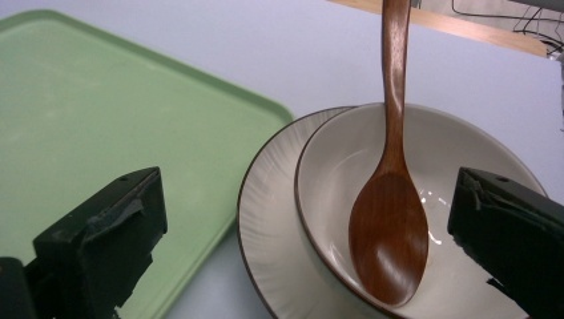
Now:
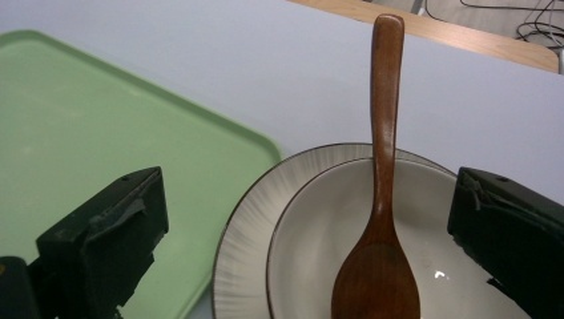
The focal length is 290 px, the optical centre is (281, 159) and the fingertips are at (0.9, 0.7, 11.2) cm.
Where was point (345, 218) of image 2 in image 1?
[356, 163]
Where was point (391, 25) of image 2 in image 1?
out of view
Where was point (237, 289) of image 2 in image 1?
[260, 228]
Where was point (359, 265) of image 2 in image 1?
[373, 197]
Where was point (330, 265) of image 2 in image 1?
[344, 206]
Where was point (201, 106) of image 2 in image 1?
[216, 77]
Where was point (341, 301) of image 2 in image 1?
[357, 227]
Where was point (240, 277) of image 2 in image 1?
[262, 218]
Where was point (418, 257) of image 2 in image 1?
[424, 199]
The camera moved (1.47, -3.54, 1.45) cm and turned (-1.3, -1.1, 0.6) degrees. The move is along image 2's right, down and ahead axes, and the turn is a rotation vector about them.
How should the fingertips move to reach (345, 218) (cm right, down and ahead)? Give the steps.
Match in image 1: (356, 163)
Lens distortion: small
Corrected for the turn = (356, 163) rotated by (1.3, 1.1, -0.6) degrees = (362, 156)
Shift in y = 156 - 218 = -62 px
Pixels from centre = 156 - 159 = -3 px
Depth = (focal length * move down - pixels from centre * move ahead) / shift = (290 * (-3.54) - (-3) * 1.45) / (-62) = (-1026.6 - (-4.35)) / (-62) = -1022.25 / (-62) = 16.5 cm
Right of the camera = (x - centre x) * depth / focal length = (345 - 281) * 16.5 / 290 = 3.6 cm
Down from the camera = (y - centre y) * depth / focal length = (218 - 159) * 16.5 / 290 = 3.4 cm
From the fingertips = (right, down, depth) - fingertips = (3.6, 3.4, 16.5) - (0.9, 0.7, 11.2) = (2.7, 2.7, 5.3) cm
Would the fingertips close on that exact spot? no
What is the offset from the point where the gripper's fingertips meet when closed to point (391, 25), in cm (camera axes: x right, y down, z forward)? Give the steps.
Match in image 1: out of view, so can't triangulate
Depth ≈ 15.1 cm
Right of the camera = (x - centre x) * depth / focal length = (391 - 281) * 15.1 / 290 = 5.7 cm
Down from the camera = (y - centre y) * depth / focal length = (25 - 159) * 15.1 / 290 = -7.0 cm
From the fingertips = (right, down, depth) - fingertips = (5.7, -7.0, 15.1) - (0.9, 0.7, 11.2) = (4.8, -7.7, 3.9) cm
Would the fingertips close on that exact spot? no
